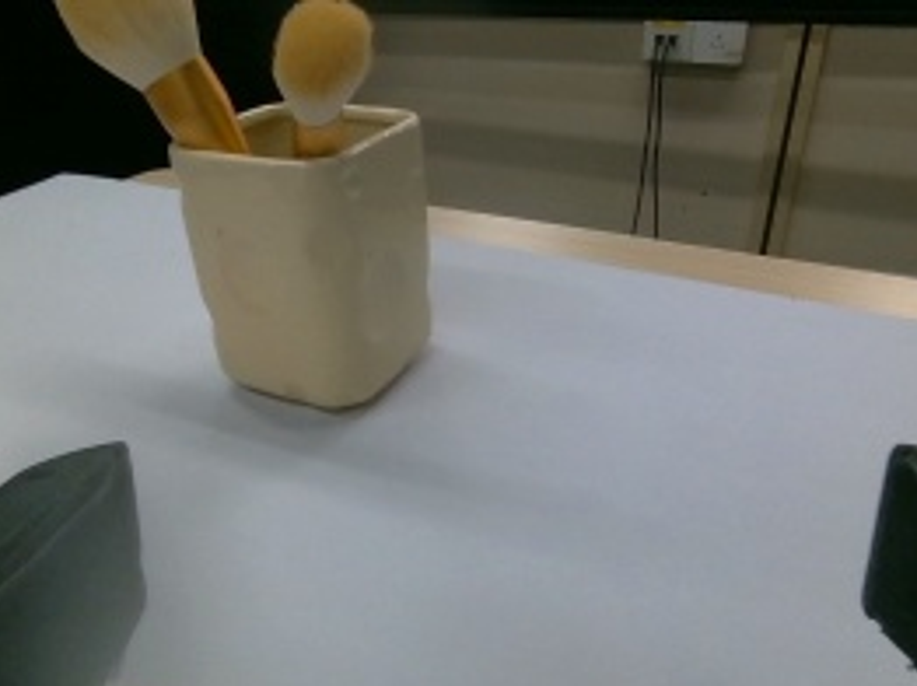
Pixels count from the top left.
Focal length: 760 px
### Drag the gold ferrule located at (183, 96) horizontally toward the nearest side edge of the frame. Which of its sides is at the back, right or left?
right

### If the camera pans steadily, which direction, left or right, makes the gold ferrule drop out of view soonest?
right

